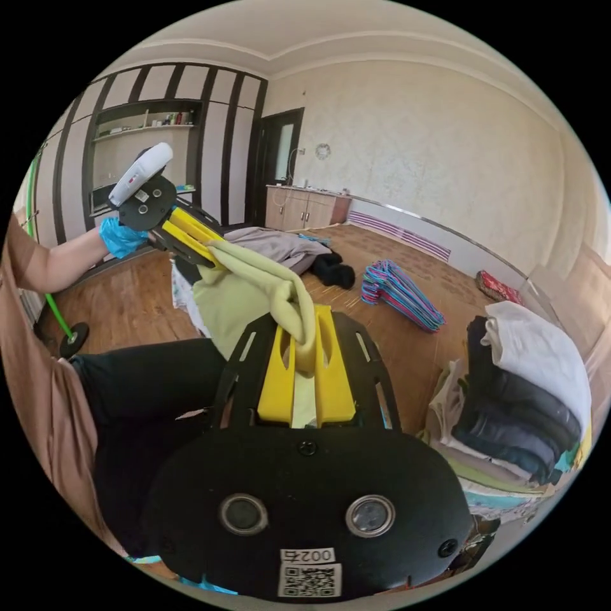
- Checking: how far is the spot at pixel (412, 412) from my camera right now?
[A] 15 inches
[B] 22 inches
[C] 10 inches
[D] 32 inches
- A
- How far is the spot at pixel (189, 185) from me, looking through this camera?
[A] 50 inches
[B] 15 inches
[C] 92 inches
[D] 27 inches
- C
- I'd like the distance from the camera to the spot at pixel (264, 152).
[A] 105 inches
[B] 169 inches
- A
- What's the depth of the spot at pixel (328, 273) in this frame?
[A] 32 inches
[B] 84 inches
[C] 52 inches
- A
- Compute the depth of the spot at pixel (334, 376) in camera coordinates.
[A] 1 inch
[B] 3 inches
- B
- Camera distance of the spot at pixel (384, 228)?
[A] 179 inches
[B] 82 inches
[C] 391 inches
- B
